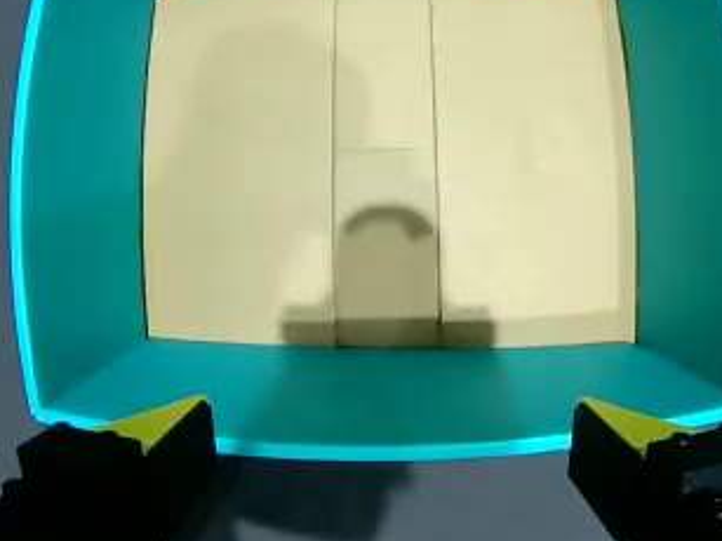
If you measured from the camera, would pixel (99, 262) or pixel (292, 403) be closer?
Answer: pixel (292, 403)
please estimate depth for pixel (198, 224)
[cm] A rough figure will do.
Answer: 33
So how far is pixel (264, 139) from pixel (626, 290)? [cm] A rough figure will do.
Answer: 27
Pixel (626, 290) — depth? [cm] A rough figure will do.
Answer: 32
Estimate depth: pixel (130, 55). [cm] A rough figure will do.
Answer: 30
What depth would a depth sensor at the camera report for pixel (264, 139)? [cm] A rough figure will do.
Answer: 33
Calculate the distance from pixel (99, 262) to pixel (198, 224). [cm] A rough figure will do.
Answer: 8
